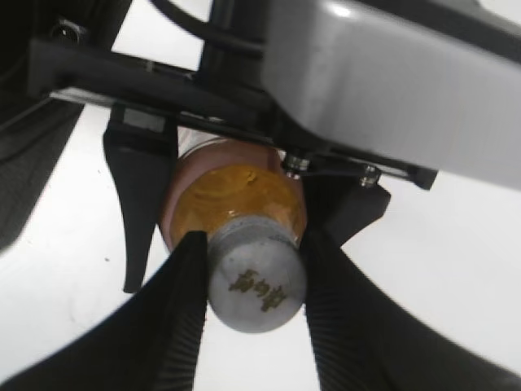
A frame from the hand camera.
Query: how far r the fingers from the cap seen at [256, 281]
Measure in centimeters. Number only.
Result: 1.5
